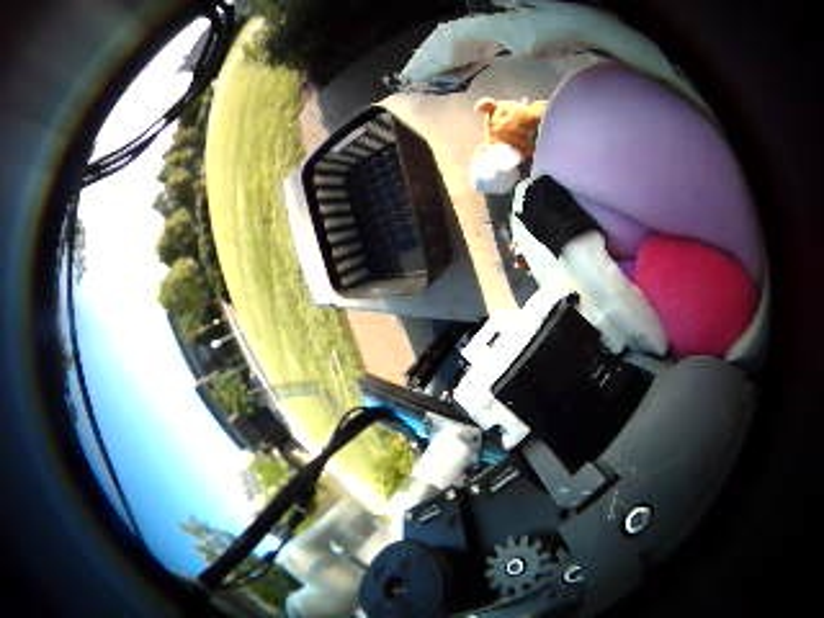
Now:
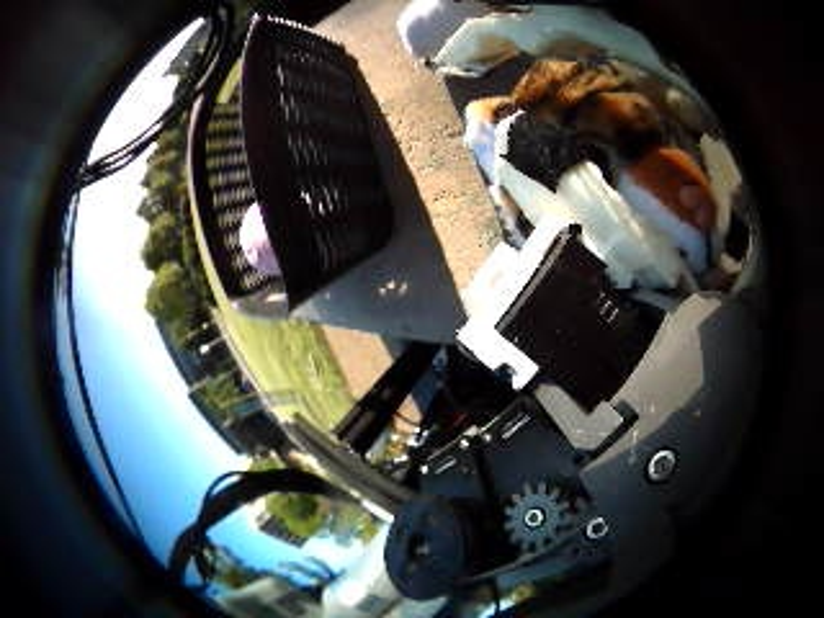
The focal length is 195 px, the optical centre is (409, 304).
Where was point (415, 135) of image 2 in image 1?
[467, 219]
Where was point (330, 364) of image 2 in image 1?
[353, 359]
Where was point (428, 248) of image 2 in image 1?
[468, 271]
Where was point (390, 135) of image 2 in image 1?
[454, 215]
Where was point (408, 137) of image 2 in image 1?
[463, 219]
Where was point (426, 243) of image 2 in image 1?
[467, 269]
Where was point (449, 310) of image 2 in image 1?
[476, 302]
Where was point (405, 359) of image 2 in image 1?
[443, 336]
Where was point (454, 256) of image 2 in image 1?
[480, 276]
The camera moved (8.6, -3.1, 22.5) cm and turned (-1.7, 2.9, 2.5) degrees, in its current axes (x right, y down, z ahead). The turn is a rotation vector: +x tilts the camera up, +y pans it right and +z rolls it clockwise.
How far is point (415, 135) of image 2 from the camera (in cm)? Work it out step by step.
Same point in image 1: (467, 219)
Lens distortion: too large to triangulate
Depth ~ 14.7 cm
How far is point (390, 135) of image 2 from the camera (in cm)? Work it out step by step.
Same point in image 1: (454, 215)
Lens distortion: too large to triangulate
Depth ~ 15.7 cm
